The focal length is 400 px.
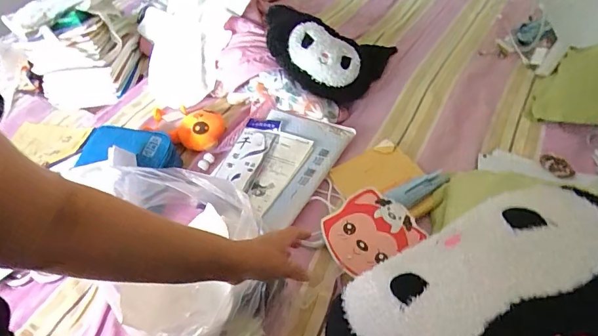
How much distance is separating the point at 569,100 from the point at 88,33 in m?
1.523

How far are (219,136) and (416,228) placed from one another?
22.44 inches

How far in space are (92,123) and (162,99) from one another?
0.267 meters

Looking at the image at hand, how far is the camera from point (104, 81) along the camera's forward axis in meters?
1.392

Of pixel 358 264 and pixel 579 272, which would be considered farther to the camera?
pixel 358 264

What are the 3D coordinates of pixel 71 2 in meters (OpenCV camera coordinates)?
(-0.818, -0.592, 1.434)

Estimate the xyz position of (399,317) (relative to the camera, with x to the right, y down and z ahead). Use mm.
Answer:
(117, 174, 465)

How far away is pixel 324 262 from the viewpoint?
0.741m

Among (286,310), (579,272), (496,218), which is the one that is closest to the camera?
(579,272)

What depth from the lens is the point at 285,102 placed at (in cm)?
115.5

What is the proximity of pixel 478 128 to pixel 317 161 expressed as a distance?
43.3cm

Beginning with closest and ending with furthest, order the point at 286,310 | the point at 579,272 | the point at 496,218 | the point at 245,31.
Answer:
the point at 579,272, the point at 496,218, the point at 286,310, the point at 245,31

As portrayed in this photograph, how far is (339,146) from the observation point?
1.005 metres

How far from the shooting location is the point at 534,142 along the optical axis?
904 mm

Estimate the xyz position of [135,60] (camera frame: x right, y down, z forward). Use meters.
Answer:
(-0.596, -0.393, 1.454)

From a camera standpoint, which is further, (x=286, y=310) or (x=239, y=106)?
(x=239, y=106)

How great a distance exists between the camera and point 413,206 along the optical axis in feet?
2.680

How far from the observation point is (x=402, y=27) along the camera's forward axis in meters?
1.724

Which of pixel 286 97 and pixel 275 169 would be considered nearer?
pixel 275 169

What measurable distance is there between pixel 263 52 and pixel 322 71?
11.58 inches

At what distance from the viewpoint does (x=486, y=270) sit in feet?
1.514

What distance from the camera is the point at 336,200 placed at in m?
0.887

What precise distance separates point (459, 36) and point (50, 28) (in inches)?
54.45
